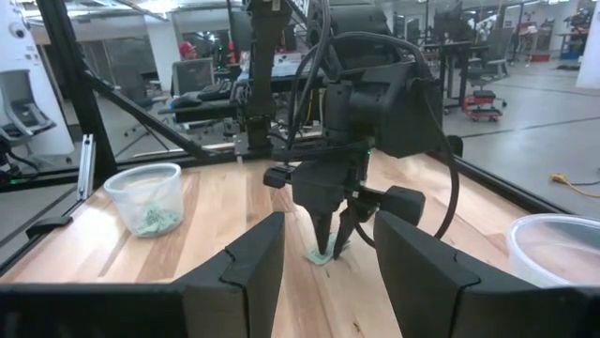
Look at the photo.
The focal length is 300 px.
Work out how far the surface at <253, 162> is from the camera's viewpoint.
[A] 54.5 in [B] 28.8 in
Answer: B
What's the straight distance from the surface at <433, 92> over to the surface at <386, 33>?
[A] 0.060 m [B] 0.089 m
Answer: B
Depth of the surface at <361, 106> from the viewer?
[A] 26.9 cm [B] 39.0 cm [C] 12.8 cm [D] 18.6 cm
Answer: A
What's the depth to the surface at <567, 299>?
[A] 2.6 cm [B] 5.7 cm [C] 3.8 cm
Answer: C
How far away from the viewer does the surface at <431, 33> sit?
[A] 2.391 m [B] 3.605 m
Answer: B
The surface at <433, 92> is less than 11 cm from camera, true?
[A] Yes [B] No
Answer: B
